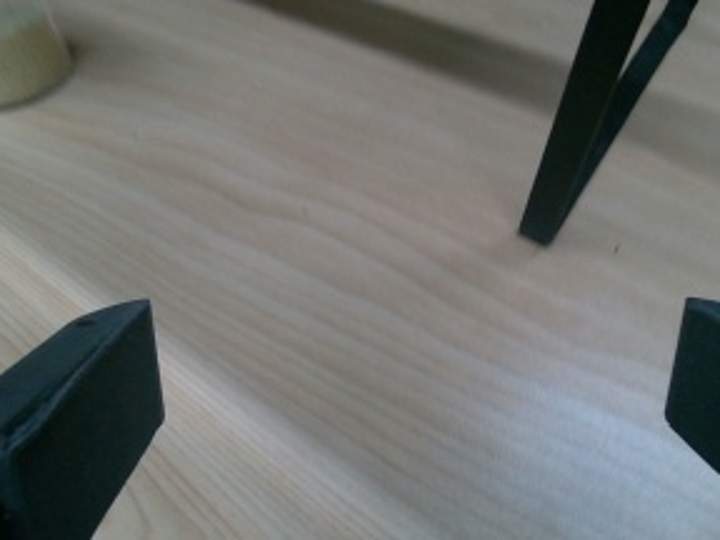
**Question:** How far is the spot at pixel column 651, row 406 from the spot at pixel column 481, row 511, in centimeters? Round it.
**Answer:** 7 centimeters.

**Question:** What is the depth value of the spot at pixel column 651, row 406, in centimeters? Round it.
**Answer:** 18 centimeters.

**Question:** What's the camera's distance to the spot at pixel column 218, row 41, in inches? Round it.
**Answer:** 12 inches.

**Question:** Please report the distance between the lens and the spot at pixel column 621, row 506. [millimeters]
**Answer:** 162 millimeters.

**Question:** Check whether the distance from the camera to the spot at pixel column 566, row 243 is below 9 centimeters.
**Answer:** No.

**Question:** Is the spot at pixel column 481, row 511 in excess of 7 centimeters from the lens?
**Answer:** Yes.

